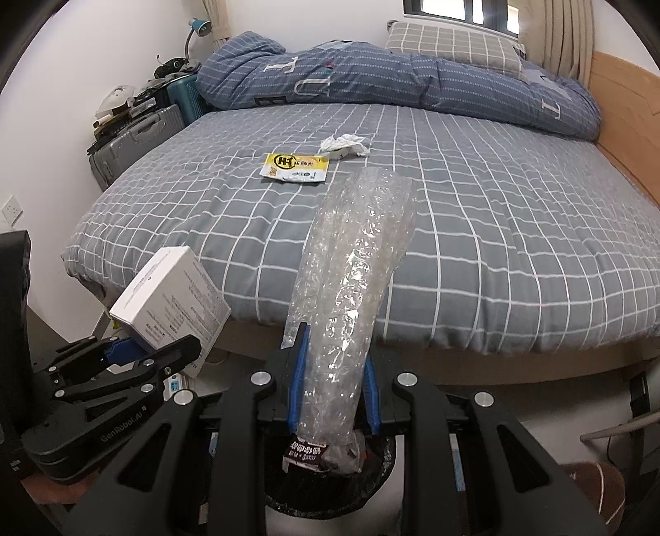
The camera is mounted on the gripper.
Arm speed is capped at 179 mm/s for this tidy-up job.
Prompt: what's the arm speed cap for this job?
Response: The arm speed is capped at 179 mm/s.

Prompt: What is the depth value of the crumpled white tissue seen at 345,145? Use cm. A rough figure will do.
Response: 41

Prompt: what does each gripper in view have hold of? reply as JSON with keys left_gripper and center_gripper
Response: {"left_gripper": "white box with printed text", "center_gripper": "clear bubble wrap"}

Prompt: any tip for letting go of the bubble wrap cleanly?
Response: open the jaws fully so it doesn't cling

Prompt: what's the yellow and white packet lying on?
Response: the grey checked bed sheet

